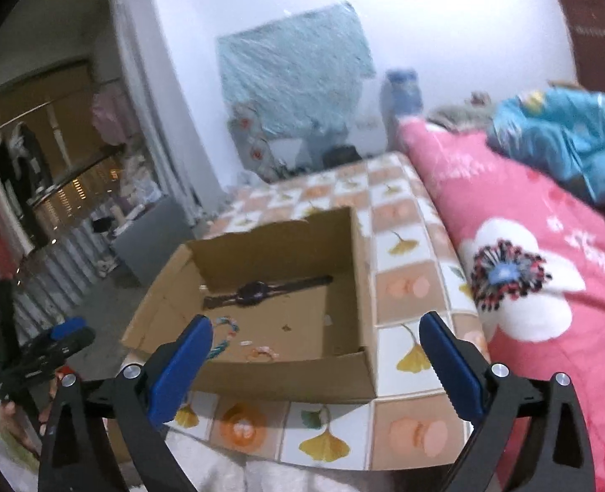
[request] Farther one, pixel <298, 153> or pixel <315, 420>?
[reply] Pixel <298, 153>.
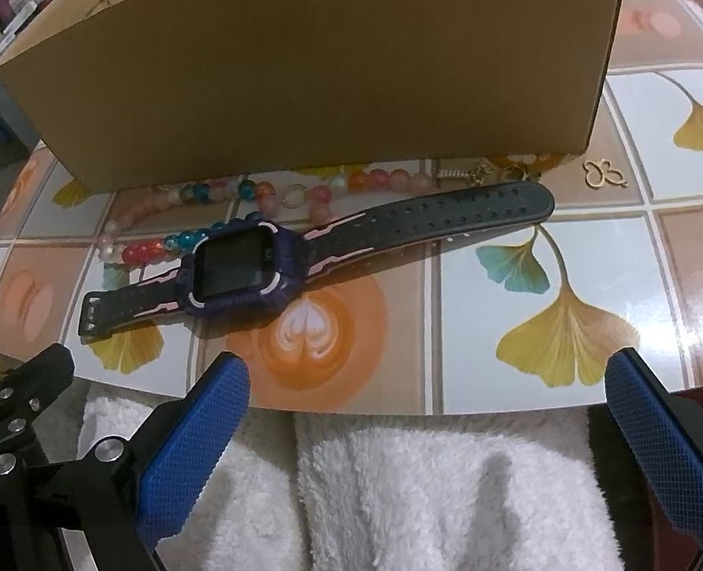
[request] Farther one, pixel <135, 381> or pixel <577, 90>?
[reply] Pixel <135, 381>.
